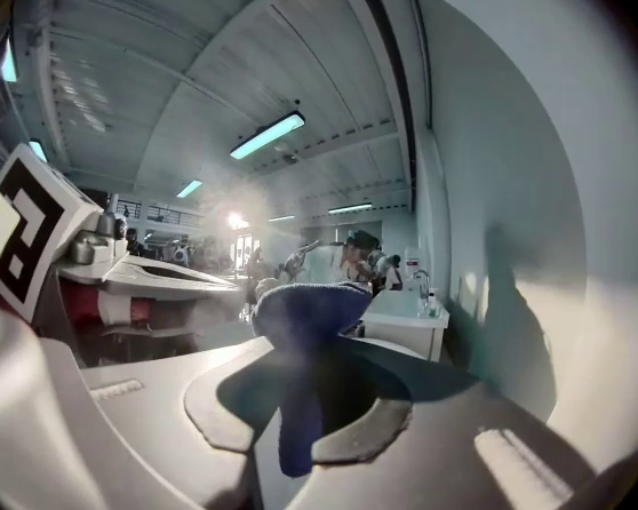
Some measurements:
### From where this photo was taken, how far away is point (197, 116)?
about 146 centimetres

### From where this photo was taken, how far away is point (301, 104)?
about 161 centimetres

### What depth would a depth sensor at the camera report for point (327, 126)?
about 200 centimetres

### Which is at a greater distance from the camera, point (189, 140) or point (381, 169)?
point (381, 169)

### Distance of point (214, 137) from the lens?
about 193 centimetres

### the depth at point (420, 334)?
about 88 centimetres

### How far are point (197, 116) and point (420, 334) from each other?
about 305 centimetres

